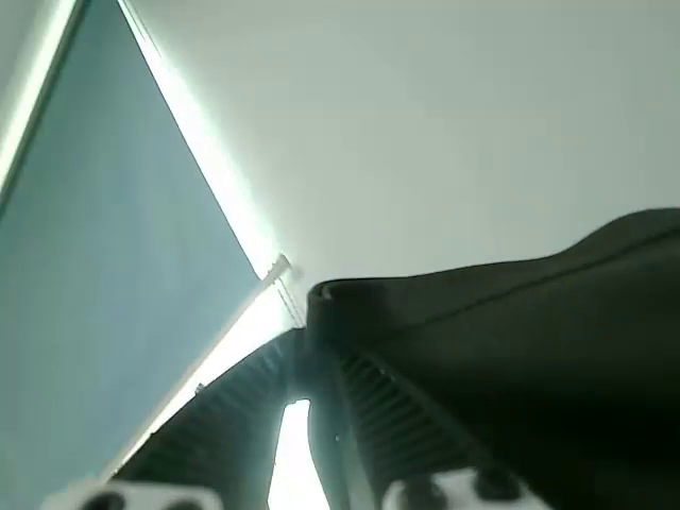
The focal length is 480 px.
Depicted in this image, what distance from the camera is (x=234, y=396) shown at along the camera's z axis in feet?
0.34

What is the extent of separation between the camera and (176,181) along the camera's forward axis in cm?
149.0

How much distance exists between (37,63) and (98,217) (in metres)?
1.33

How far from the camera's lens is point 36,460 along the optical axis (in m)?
1.79

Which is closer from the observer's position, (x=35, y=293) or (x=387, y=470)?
(x=387, y=470)

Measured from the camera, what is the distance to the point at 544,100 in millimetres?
488

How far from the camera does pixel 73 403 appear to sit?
1.69 m

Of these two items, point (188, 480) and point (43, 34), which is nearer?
point (188, 480)

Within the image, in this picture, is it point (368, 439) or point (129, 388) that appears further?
point (129, 388)

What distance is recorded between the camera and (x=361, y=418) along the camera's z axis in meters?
0.10

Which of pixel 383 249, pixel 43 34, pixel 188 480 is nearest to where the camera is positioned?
pixel 188 480

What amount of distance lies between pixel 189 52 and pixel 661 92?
65.1 cm

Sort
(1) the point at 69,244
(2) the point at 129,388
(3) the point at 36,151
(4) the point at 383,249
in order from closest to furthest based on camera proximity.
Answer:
(4) the point at 383,249
(2) the point at 129,388
(1) the point at 69,244
(3) the point at 36,151

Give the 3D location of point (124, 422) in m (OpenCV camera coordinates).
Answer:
(-0.674, 0.526, 1.522)

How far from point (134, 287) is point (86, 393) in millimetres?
442

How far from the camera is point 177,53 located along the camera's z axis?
2.564ft

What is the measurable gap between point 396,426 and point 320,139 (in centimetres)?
57.0

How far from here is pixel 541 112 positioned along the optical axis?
0.49 metres

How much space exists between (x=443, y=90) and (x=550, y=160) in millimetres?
146

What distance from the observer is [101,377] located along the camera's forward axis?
5.281ft

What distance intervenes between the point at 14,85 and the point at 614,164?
2.87 meters

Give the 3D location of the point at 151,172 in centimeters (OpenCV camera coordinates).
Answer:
(-61.1, -27.2, 157.2)

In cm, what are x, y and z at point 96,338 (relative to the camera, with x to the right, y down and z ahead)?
(-82.9, 28.3, 164.8)
